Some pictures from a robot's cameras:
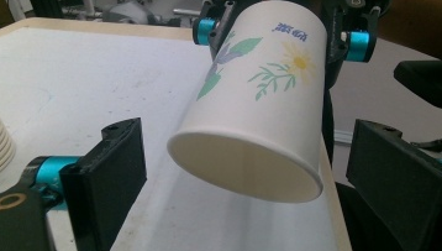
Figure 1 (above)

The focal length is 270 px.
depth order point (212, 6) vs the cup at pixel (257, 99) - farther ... point (212, 6)
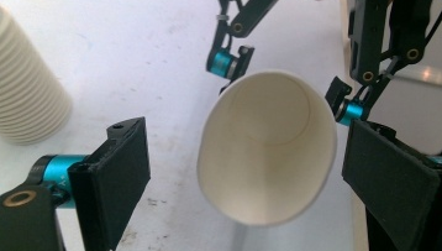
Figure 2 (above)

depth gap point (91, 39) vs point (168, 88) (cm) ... 4.7
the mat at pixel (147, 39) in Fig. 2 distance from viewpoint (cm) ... 33.5
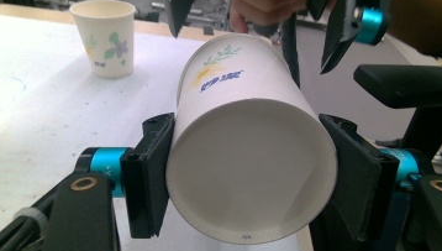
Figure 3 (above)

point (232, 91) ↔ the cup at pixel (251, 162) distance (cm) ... 2.1
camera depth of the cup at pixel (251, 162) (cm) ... 7.6
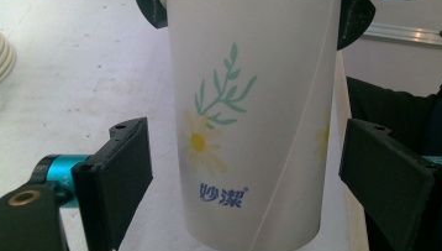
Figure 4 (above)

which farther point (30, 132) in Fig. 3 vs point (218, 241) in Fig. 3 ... point (30, 132) in Fig. 3
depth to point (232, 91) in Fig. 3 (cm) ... 7.5
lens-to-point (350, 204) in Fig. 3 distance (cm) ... 7.4
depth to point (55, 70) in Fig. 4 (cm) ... 23.2
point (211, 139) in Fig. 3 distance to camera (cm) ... 7.4
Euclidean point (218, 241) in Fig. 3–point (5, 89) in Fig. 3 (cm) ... 30.3
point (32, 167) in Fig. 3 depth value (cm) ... 22.8
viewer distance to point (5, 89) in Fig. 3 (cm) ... 31.1
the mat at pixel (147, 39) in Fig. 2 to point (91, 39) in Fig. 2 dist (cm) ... 7.0
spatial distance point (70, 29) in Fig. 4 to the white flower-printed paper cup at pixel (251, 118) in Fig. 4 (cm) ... 26.3
